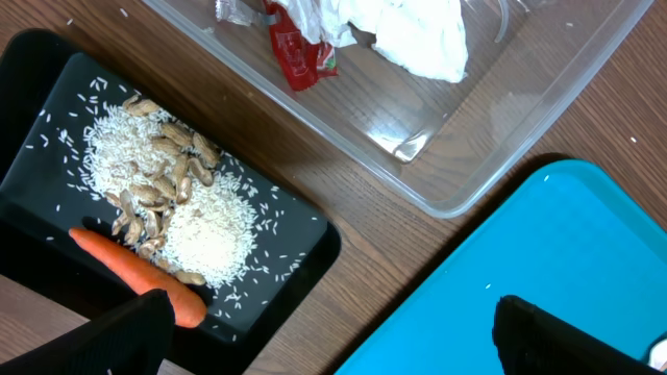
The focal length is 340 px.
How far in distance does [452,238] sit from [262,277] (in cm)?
18.3

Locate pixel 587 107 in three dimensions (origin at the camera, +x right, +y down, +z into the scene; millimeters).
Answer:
(220, -70, 292)

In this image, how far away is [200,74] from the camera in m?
0.269

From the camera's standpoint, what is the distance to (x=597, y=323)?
351 millimetres

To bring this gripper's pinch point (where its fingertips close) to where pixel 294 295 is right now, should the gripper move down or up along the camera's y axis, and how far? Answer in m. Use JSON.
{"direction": "down", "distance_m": 0.064}

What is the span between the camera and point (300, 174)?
0.296 meters

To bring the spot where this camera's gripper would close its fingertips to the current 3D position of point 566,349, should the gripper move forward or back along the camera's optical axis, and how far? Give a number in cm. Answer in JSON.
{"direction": "back", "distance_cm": 2.8}

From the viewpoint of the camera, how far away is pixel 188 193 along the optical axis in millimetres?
286

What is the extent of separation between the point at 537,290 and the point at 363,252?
182 mm

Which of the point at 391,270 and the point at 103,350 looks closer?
the point at 103,350

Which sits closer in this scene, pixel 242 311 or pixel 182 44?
pixel 182 44

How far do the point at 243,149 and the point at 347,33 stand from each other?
12.5 centimetres

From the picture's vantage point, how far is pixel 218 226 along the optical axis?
11.70 inches

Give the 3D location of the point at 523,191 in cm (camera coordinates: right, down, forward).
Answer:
(16.9, 0.3, 30.2)

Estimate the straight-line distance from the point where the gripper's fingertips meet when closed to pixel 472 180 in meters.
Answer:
0.150

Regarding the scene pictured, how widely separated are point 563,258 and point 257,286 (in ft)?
0.975

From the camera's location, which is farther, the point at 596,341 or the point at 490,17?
the point at 490,17

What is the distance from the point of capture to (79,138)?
0.897ft

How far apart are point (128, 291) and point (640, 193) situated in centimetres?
48.9

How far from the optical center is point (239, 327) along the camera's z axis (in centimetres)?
33.2

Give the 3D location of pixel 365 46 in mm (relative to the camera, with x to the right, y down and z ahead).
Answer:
(24, -113, 269)

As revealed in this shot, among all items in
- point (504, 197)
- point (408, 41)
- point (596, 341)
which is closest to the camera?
point (596, 341)

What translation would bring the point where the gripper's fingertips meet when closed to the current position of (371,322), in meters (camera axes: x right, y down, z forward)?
(0.038, 0.102, 0.245)

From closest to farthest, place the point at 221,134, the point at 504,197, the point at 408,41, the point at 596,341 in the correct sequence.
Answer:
the point at 596,341, the point at 408,41, the point at 221,134, the point at 504,197

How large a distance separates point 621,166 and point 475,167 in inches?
5.45

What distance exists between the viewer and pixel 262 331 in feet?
1.045

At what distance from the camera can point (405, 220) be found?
313 millimetres
